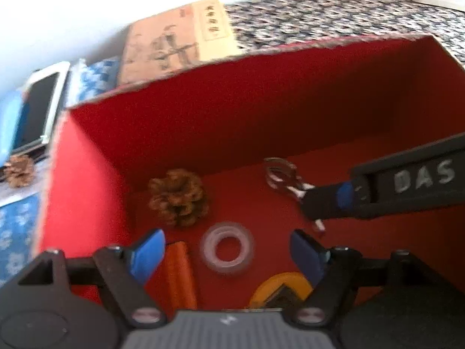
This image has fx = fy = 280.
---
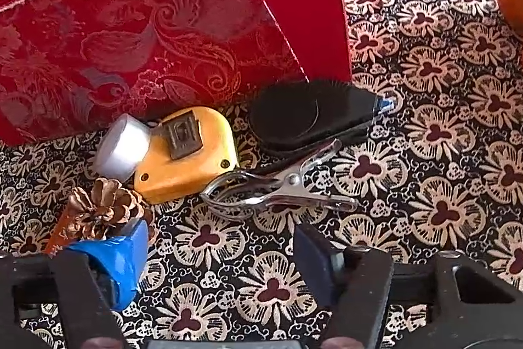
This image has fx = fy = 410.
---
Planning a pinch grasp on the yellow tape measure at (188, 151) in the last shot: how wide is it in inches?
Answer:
2.4 inches
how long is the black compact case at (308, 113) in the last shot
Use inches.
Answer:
Looks like 2.9 inches.
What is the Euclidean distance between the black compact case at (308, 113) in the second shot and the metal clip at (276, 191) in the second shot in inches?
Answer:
roughly 2.0 inches
